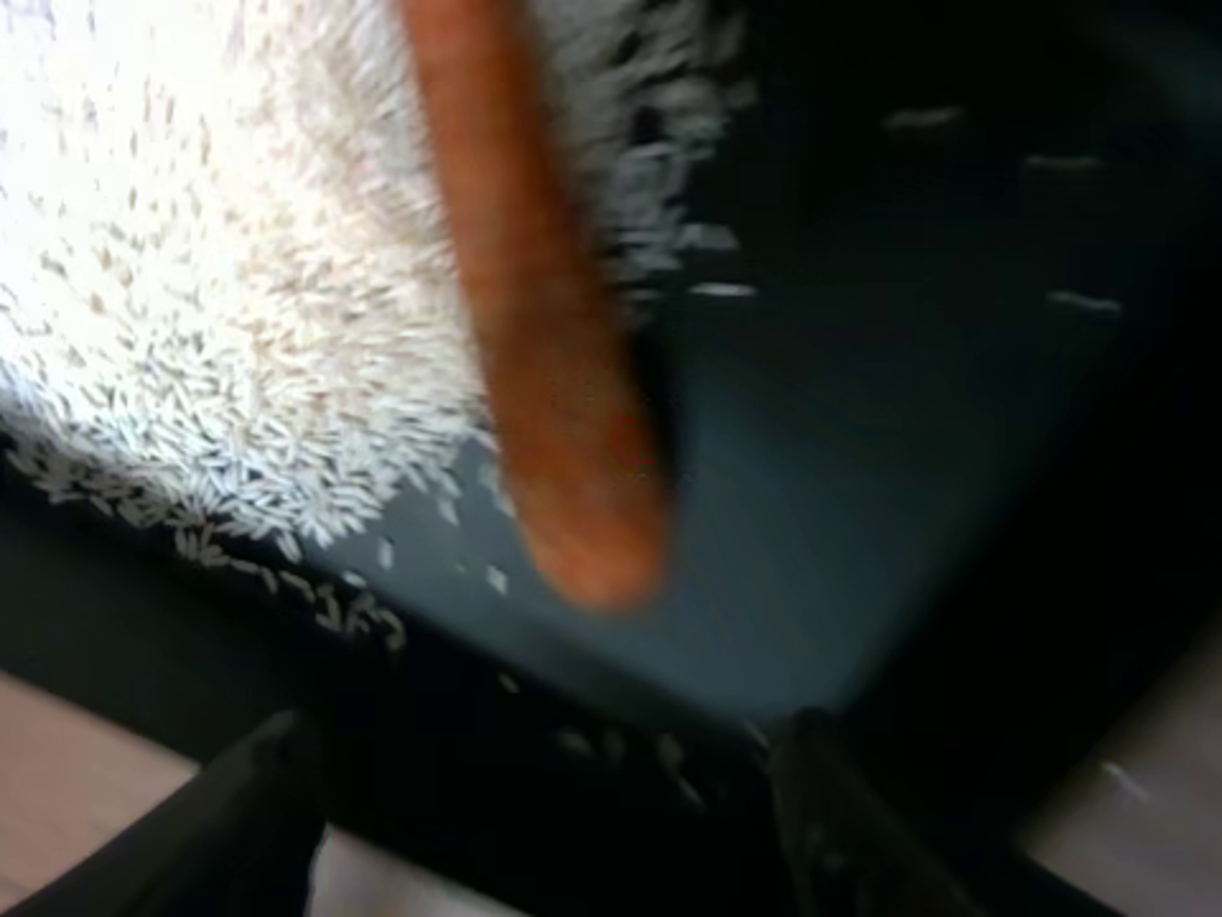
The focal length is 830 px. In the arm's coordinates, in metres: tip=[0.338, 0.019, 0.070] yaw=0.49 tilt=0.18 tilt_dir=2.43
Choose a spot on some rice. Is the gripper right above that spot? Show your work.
Rice: pixel (143, 182)
Spot straight below the gripper: (557, 578)
Offset right in the picture: about -0.077 m
Offset up in the picture: about 0.065 m
Picture right, in the arm's axes = (cos(yaw), sin(yaw)) = (cos(0.49), sin(0.49)) = (0.882, 0.471)
Picture up, in the arm's axes = (-sin(yaw), cos(yaw)) = (-0.471, 0.882)
Move = offset right * picture right + offset up * picture up = -0.077 * (0.882, 0.471) + 0.065 * (-0.471, 0.882) = (-0.099, 0.021) m
New position = tip + move = (0.338, 0.019) + (-0.099, 0.021) = (0.239, 0.040) m
Distance to move = sqrt((-0.099)^2 + 0.021^2) = 0.101 m
Lined up (within 0.02 m)? 0.101 >= 0.02, so no
